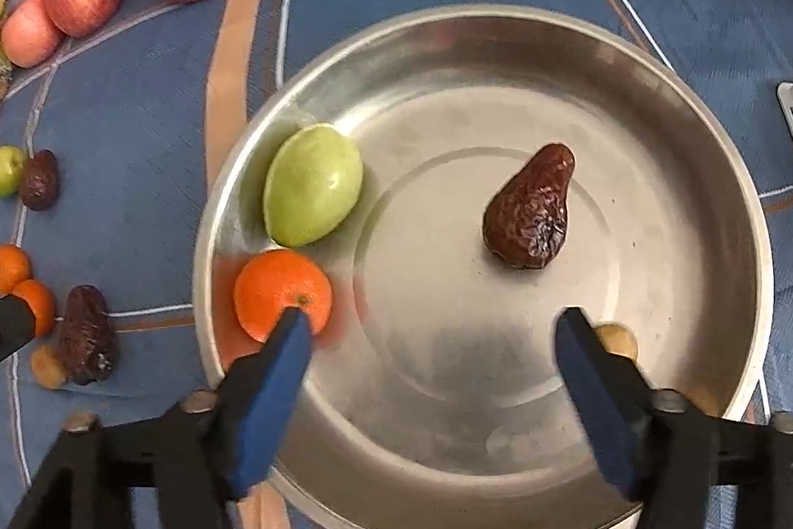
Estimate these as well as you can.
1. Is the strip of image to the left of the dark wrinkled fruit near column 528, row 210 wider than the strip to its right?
yes
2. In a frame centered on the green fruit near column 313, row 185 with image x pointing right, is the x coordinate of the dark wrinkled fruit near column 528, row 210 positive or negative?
positive
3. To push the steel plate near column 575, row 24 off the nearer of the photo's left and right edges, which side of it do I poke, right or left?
left
